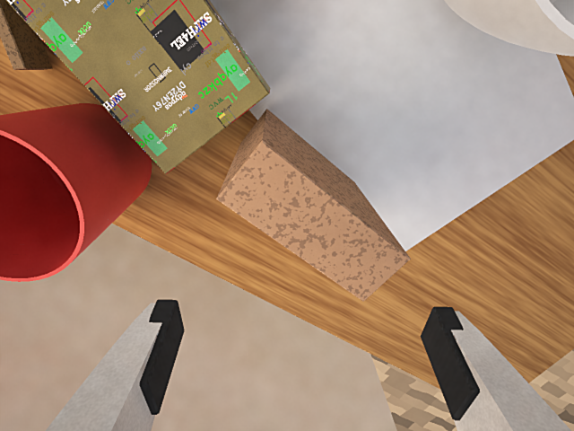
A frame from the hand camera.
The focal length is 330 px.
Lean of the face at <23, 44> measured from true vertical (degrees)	0
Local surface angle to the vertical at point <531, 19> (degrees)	2
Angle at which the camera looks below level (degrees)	66
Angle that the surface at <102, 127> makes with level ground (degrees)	89
